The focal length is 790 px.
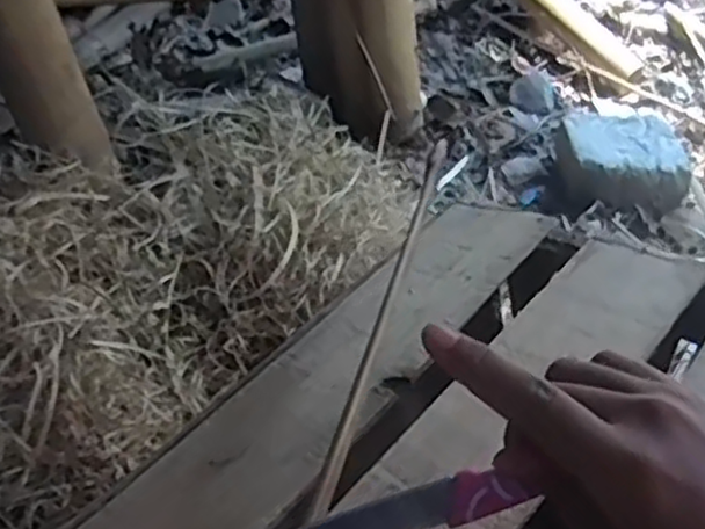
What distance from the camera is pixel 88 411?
2.839 feet

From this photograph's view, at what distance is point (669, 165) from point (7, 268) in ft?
3.107

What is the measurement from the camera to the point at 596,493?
265mm

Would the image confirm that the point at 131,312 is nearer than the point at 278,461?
No

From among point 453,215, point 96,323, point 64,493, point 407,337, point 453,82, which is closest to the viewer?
point 407,337

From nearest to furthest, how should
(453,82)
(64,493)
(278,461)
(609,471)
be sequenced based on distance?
(609,471)
(278,461)
(64,493)
(453,82)

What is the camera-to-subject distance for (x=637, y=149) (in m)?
1.291

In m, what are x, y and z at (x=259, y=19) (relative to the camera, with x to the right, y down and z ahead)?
(-0.193, -0.540, 1.902)

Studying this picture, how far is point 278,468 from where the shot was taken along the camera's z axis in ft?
1.511

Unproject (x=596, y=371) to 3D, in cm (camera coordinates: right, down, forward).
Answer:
(9.9, 4.3, 30.8)

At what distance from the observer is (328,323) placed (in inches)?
22.02

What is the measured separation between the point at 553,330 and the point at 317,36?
1077 mm

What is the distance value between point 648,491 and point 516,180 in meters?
1.191

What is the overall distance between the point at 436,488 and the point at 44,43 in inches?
37.29

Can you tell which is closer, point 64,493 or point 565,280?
point 565,280

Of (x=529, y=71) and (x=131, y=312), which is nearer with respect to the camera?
(x=131, y=312)

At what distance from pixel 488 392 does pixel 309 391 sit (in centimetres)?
24.3

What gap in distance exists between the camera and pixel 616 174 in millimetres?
1258

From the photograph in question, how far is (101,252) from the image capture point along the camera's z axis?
3.485 ft

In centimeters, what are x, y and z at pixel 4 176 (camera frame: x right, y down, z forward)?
(-42.9, -10.4, 110.2)

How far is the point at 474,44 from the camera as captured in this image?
5.646ft

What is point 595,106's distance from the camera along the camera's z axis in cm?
156.3

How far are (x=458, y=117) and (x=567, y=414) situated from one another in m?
1.289
